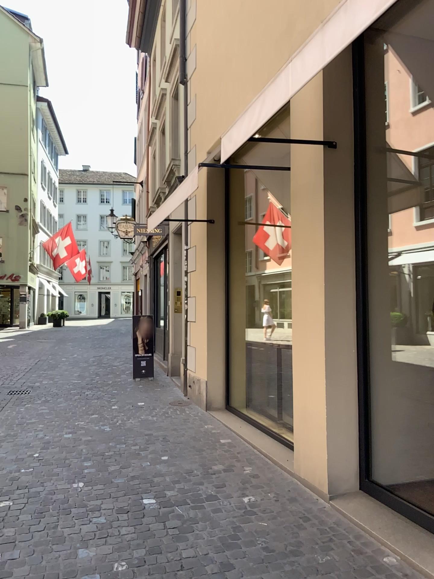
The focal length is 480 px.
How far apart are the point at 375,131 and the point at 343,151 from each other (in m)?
0.33

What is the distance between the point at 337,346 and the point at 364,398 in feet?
1.48

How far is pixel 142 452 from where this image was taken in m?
4.61

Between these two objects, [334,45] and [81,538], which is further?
[81,538]

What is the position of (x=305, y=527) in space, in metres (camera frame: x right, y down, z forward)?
(0.56, 1.53, 3.10)

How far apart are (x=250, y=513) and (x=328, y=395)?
970mm

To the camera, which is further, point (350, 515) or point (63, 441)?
point (63, 441)

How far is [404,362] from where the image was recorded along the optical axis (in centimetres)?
372

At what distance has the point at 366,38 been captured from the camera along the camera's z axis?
143 inches

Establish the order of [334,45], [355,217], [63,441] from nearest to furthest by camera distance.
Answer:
[334,45] < [355,217] < [63,441]

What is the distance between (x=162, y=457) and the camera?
14.7 ft

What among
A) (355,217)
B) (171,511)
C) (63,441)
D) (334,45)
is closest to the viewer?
(334,45)

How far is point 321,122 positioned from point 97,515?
325cm

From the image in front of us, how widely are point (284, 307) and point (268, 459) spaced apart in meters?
1.37

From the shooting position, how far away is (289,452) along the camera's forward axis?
13.9ft

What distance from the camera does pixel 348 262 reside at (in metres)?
3.57

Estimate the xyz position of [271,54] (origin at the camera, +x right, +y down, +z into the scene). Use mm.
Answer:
(509, -2228, 4617)

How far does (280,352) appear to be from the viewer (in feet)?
14.7

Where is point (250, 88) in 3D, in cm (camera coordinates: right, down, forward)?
(32, -194, 470)

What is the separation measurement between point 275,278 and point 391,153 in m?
1.37

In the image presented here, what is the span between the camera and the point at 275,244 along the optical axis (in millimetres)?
4191

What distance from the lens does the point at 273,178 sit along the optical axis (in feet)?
13.9

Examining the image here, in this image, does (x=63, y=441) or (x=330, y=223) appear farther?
(x=63, y=441)
